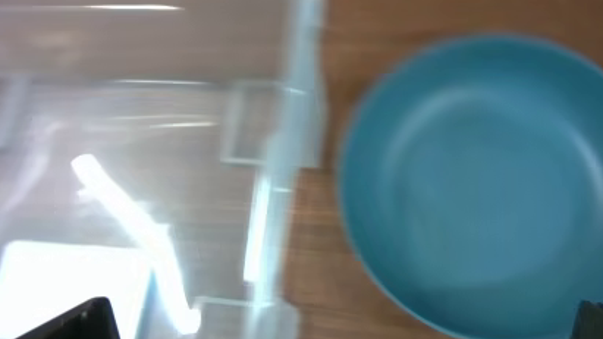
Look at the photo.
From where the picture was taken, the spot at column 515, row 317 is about 29.3cm away.
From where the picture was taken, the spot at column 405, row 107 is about 34.3cm away.
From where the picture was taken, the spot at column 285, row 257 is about 34.9cm away.
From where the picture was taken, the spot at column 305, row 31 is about 25.2cm away.
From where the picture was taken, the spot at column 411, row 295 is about 31.1cm away.
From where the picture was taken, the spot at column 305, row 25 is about 25.2cm away.
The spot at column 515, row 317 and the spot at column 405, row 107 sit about 16.0cm from each other.
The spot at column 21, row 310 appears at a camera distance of 38.0cm.
